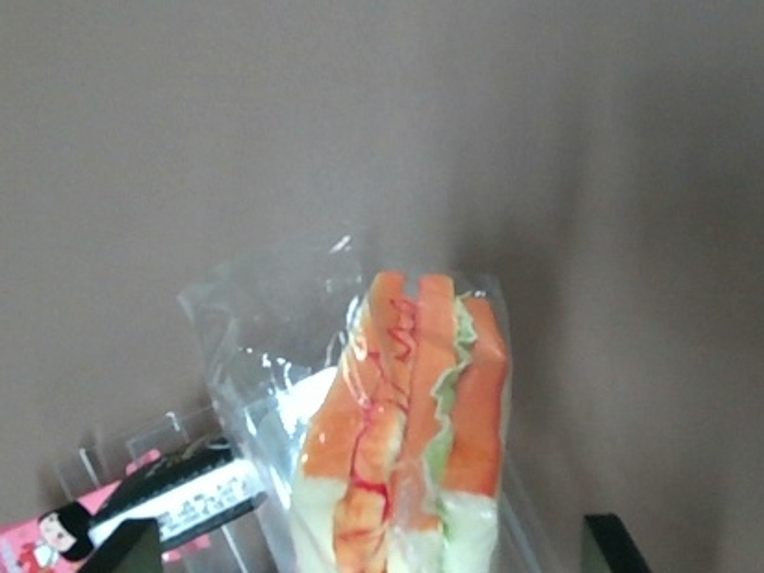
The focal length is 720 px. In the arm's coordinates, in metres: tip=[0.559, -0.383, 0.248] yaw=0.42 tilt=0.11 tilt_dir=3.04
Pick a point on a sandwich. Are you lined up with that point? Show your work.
Sandwich: at (399, 481)
Spot straight below the gripper: (386, 502)
Offset right in the picture ~ 0.003 m
Offset up in the picture ~ 0.004 m
Picture right, in the arm's axes = (cos(yaw), sin(yaw)) = (cos(0.42), sin(0.42)) = (0.913, 0.408)
Picture up, in the arm's axes = (-sin(yaw), cos(yaw)) = (-0.408, 0.913)
Move = offset right * picture right + offset up * picture up = 0.003 * (0.913, 0.408) + 0.004 * (-0.408, 0.913) = (0.001, 0.005) m
New position = tip + move = (0.559, -0.383) + (0.001, 0.005) = (0.560, -0.378) m
Distance to move = sqrt(0.001**2 + 0.005**2) = 0.005 m
Lined up (within 0.02 m)? 0.005 < 0.02, so yes
